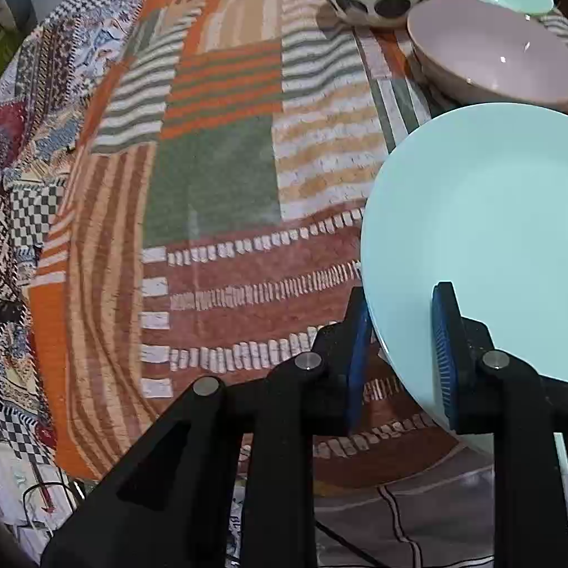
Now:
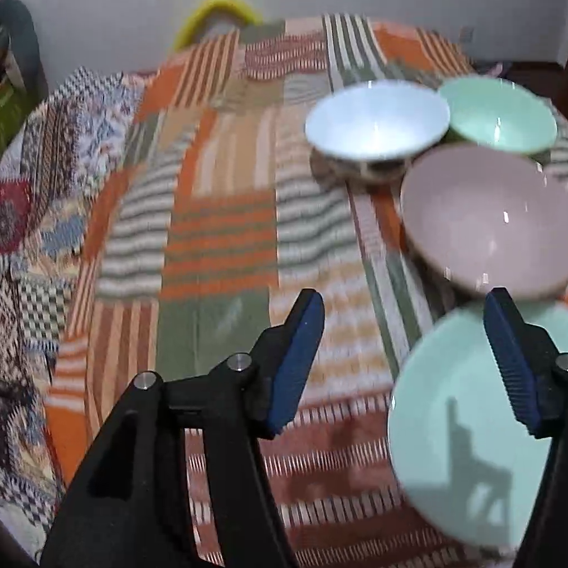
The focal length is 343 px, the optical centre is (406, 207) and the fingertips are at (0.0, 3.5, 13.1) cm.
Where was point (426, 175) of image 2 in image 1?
[431, 14]
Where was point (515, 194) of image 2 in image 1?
[515, 42]
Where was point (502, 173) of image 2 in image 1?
[502, 22]
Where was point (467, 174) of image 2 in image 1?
[470, 21]
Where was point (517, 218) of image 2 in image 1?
[518, 61]
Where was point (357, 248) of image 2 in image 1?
[364, 74]
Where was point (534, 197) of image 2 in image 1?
[534, 42]
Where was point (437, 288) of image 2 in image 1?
[440, 105]
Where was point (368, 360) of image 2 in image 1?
[373, 166]
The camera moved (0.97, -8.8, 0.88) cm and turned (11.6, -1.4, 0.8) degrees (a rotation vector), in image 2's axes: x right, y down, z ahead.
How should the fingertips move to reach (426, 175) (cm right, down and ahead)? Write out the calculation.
Same point in image 1: (431, 14)
Lens distortion: too large to triangulate
Depth ≈ 29.1 cm
Right of the camera = (x - centre x) × depth / focal length = (426 - 406) × 29.1 / 343 = 1.7 cm
Down from the camera = (y - centre y) × depth / focal length = (175 - 207) × 29.1 / 343 = -2.7 cm
From the fingertips = (right, down, depth) - fingertips = (1.7, -2.7, 29.1) - (0.0, 3.5, 13.1) = (1.7, -6.2, 16.0) cm
Between the fingers? no
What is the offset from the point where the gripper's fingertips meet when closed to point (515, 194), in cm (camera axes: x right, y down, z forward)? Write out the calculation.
Same point in image 1: (515, 42)
Lens distortion: too large to triangulate
Depth ≈ 31.0 cm
Right of the camera ≈ 10.2 cm
Down from the camera ≈ -1.2 cm
From the fingertips = (right, down, depth) - fingertips = (10.2, -1.2, 31.0) - (0.0, 3.5, 13.1) = (10.2, -4.7, 17.9) cm
Between the fingers? no
